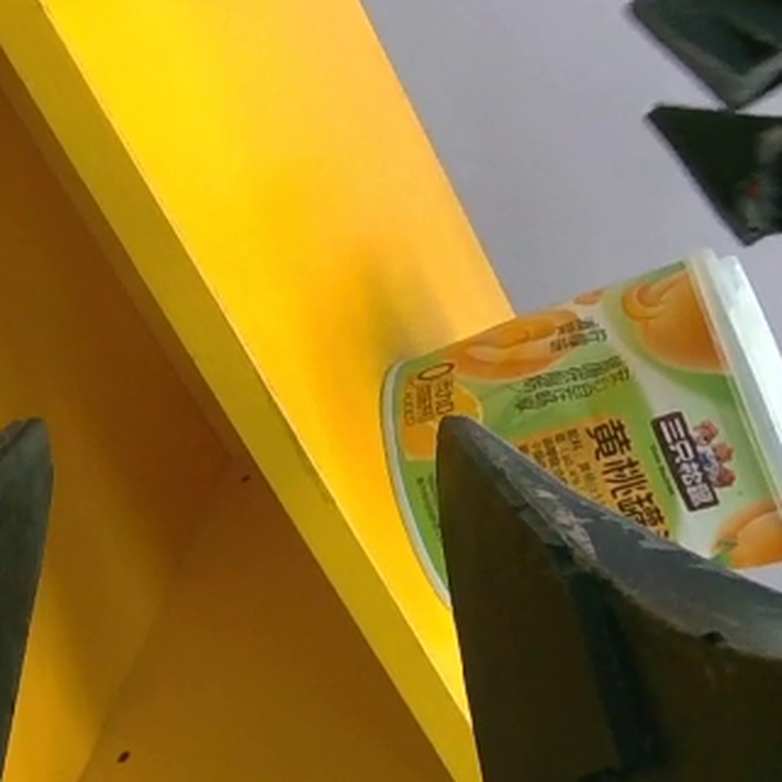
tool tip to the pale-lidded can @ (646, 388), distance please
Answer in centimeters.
10.5 cm
